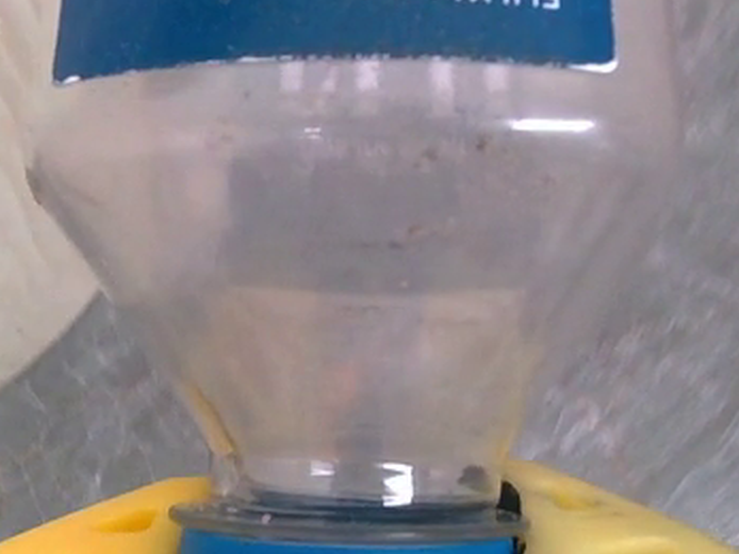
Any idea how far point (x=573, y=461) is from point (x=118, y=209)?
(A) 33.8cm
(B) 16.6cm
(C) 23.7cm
(C) 23.7cm
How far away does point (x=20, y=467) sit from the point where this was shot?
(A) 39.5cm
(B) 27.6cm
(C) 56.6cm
(B) 27.6cm
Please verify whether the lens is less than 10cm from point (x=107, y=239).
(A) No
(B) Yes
(B) Yes
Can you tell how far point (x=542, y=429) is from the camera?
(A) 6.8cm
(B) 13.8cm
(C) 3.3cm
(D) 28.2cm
(D) 28.2cm
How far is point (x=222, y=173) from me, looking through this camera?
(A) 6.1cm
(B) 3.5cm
(A) 6.1cm
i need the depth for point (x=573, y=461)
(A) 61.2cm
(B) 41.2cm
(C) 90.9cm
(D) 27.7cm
(D) 27.7cm
